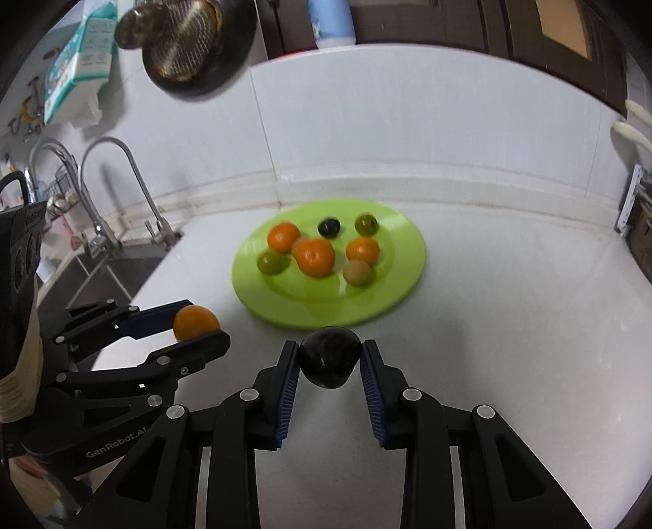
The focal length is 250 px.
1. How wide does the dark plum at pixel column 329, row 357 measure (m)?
0.026 m.
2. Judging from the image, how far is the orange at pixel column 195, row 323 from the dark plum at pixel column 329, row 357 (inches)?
3.5 in.
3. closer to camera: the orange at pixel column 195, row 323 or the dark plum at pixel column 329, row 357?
The dark plum.
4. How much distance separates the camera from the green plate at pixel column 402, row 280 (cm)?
22.7 cm.
